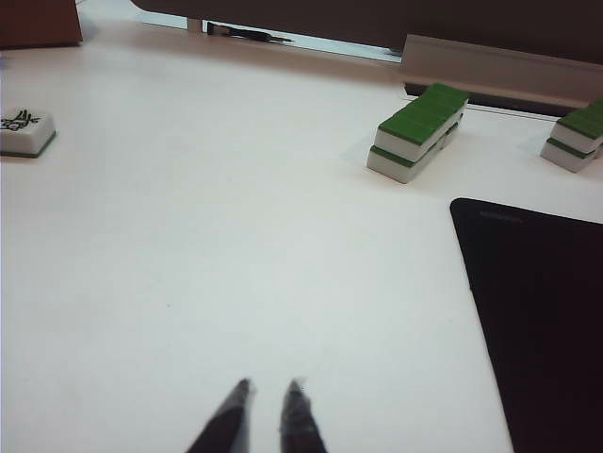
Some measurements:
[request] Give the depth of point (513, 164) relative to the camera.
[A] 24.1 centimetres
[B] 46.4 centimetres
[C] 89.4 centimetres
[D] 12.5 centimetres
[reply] [B] 46.4 centimetres
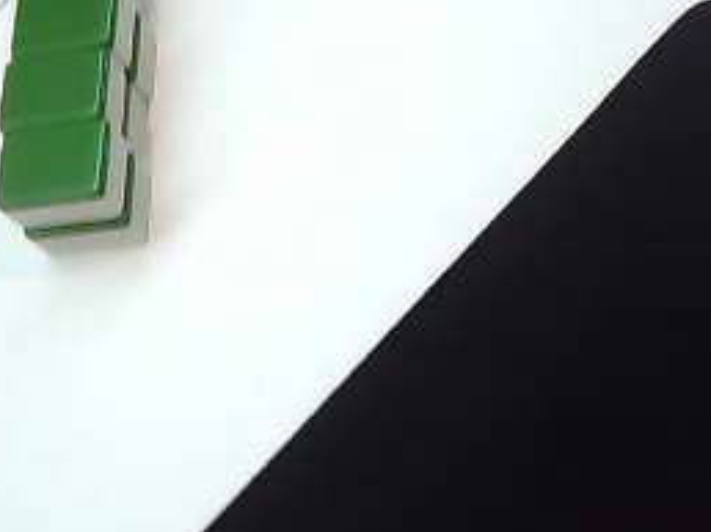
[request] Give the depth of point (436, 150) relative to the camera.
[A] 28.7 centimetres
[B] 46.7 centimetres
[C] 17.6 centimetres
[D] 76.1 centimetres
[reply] [B] 46.7 centimetres
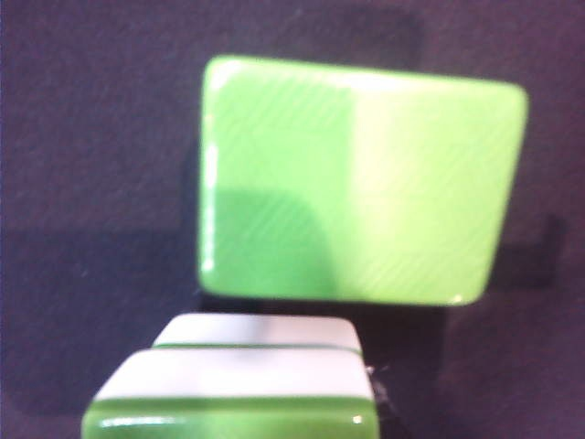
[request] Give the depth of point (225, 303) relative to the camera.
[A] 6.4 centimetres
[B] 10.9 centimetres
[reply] [B] 10.9 centimetres
